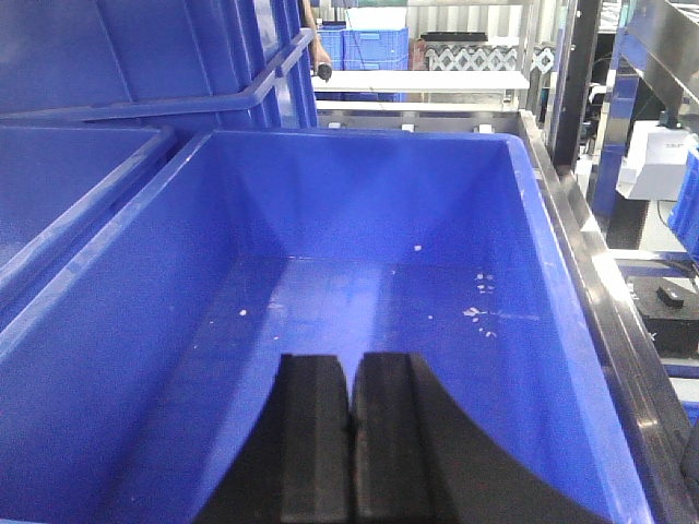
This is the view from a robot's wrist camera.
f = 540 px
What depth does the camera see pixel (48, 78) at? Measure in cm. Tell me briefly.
The depth of pixel (48, 78) is 62.9 cm.

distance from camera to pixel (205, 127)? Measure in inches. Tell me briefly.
Looking through the camera, pixel (205, 127) is about 24.7 in away.

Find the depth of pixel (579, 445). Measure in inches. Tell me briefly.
Seen from the camera, pixel (579, 445) lies at a depth of 10.9 in.

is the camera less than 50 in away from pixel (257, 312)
yes

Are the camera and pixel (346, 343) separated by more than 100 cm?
no

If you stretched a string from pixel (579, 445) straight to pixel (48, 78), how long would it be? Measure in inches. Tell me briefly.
The distance of pixel (579, 445) from pixel (48, 78) is about 25.5 in.

